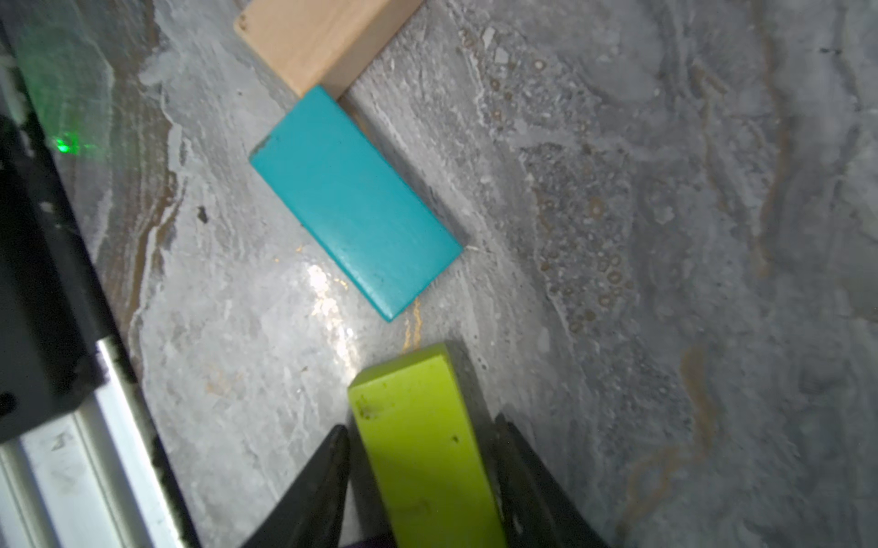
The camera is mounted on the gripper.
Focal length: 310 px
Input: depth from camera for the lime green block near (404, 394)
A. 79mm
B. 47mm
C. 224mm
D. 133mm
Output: A. 79mm
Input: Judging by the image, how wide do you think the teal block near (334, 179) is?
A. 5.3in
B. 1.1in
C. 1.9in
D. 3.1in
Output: B. 1.1in
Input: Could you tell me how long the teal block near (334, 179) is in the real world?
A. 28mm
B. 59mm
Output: B. 59mm
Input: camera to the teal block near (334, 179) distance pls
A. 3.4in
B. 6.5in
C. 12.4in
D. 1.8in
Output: A. 3.4in
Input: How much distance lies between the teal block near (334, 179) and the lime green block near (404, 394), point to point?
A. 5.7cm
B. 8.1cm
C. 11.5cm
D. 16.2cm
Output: A. 5.7cm
